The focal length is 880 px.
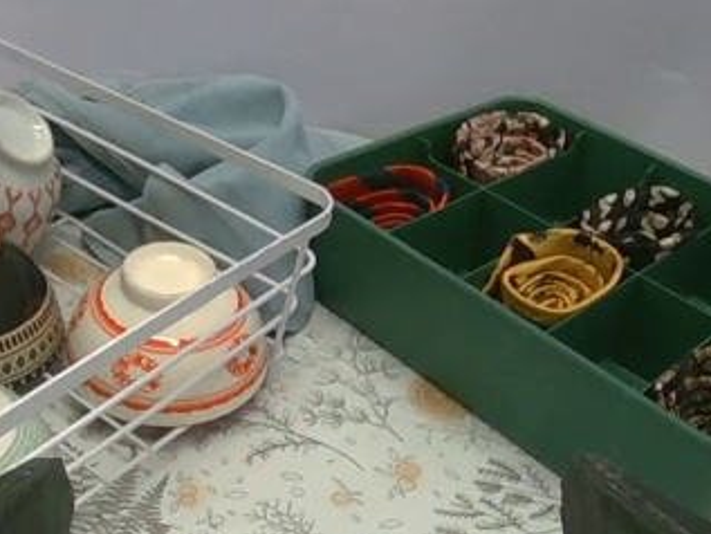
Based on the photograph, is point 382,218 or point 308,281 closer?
point 308,281

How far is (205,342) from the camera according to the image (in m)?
0.445

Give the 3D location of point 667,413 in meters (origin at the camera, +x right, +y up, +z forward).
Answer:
(0.142, -0.067, 0.401)

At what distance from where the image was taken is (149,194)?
53.7cm

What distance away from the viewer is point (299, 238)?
1.424 feet

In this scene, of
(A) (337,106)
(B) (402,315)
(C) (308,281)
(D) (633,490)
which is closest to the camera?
(D) (633,490)

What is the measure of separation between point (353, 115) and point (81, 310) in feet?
1.129

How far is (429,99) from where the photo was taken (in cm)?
72.2

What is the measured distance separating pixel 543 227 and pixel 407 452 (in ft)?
0.565

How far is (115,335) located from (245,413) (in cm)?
8.9

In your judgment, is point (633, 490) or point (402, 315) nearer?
point (633, 490)

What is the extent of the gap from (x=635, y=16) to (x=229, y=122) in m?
0.303

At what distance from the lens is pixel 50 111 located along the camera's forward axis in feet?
1.927

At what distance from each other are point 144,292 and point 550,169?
31.7 centimetres

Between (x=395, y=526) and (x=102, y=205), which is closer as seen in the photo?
(x=395, y=526)

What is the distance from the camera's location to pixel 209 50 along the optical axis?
726mm

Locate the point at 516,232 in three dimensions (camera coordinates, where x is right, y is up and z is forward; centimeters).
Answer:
(10.3, 2.1, 57.7)

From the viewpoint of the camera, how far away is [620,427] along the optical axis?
1.388 ft

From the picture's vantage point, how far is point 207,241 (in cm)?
52.8

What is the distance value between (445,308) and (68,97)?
297mm

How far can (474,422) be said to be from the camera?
503mm

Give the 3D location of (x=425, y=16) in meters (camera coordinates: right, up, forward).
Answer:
(0.052, 0.186, 0.688)

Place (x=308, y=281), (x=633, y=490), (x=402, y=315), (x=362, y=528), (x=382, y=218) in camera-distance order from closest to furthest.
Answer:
(x=633, y=490)
(x=362, y=528)
(x=402, y=315)
(x=308, y=281)
(x=382, y=218)
